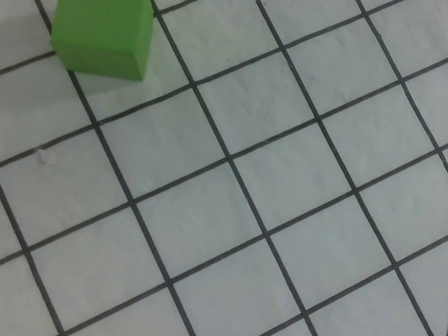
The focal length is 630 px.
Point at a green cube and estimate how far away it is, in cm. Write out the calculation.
Pixel: (103, 23)
Opposite edges: (53, 17), (152, 32)
Size in the image = sqrt((152 - 53)**2 + (32 - 17)**2) = 100 px
True size ~ 4.3 cm
Distance from the camera = focal length * true size / size in the image = 630 * 4.3 / 100 = 27.1 cm
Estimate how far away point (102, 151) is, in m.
0.291
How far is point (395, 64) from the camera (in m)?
0.329
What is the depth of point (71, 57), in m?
0.277
